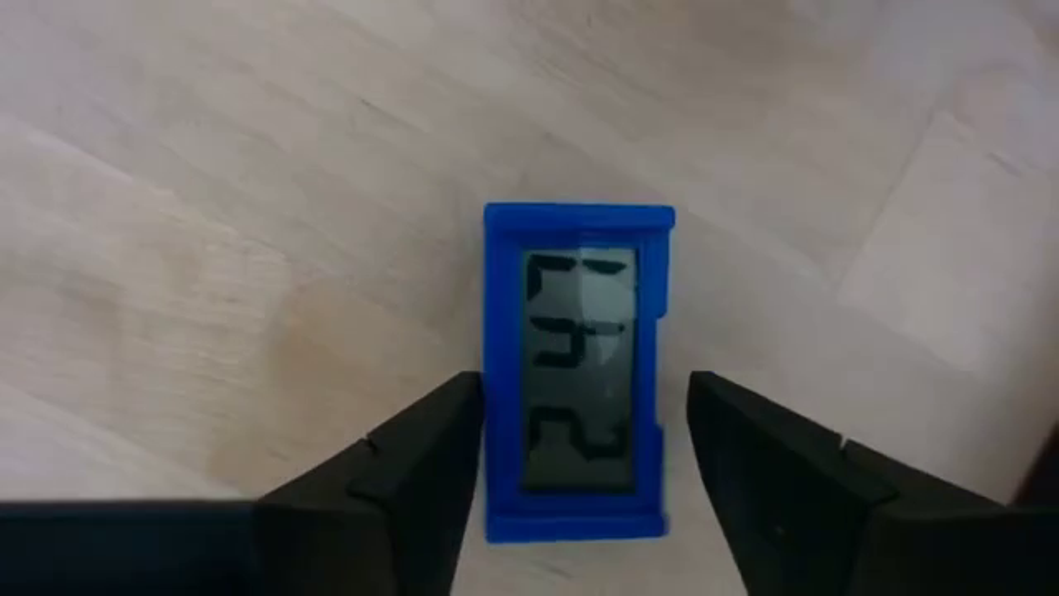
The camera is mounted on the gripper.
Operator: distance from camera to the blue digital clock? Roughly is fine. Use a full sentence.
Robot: The estimated depth of the blue digital clock from the camera is 10 cm.
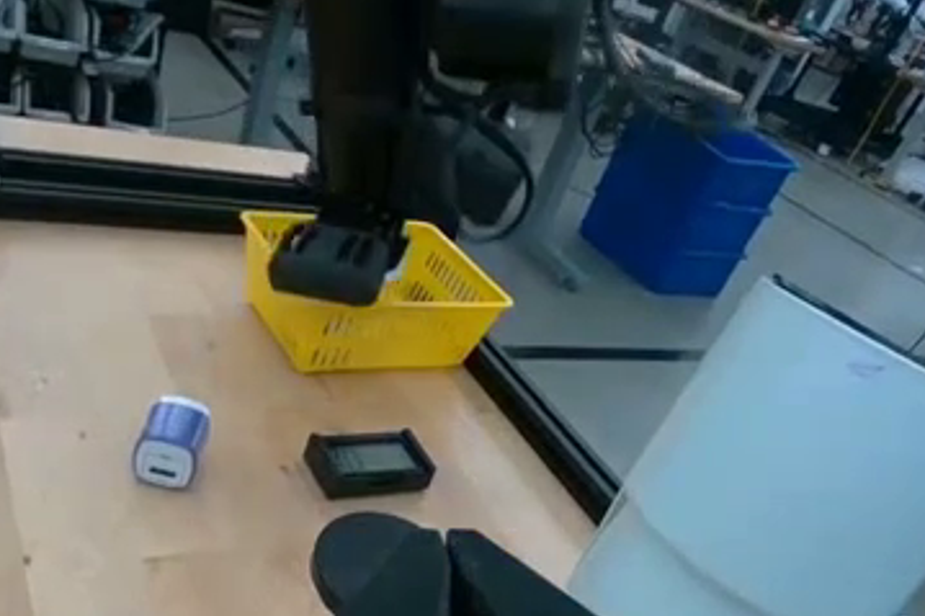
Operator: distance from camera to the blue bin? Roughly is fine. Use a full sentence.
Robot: The estimated depth of the blue bin from the camera is 281 cm.
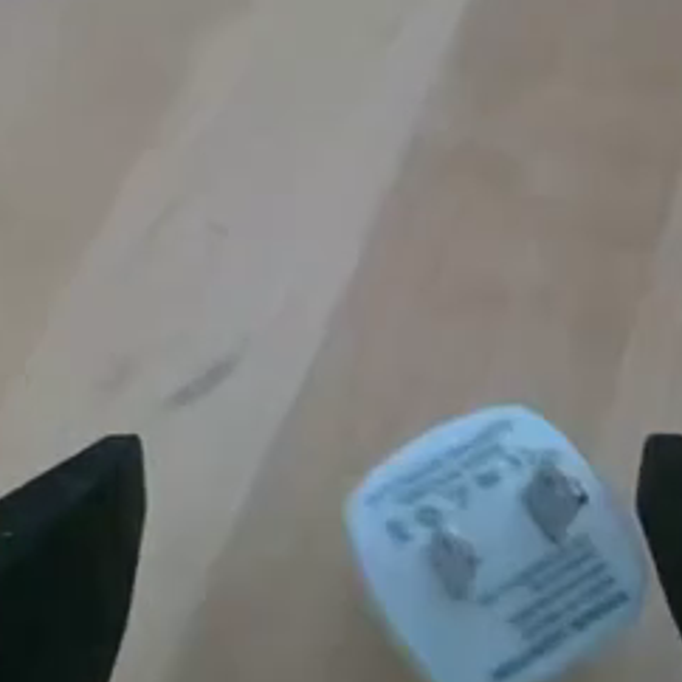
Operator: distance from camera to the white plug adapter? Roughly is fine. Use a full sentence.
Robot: The estimated depth of the white plug adapter from the camera is 10 cm.
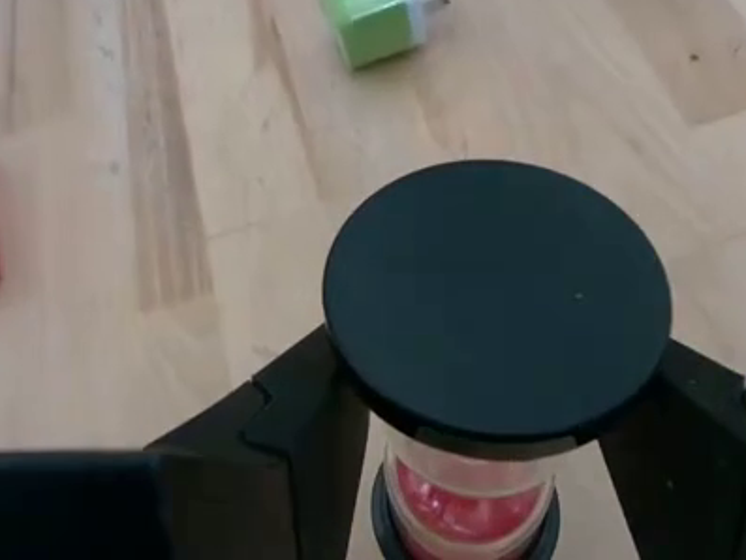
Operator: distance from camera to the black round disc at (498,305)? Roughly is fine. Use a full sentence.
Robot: The estimated depth of the black round disc at (498,305) from the camera is 8 cm.
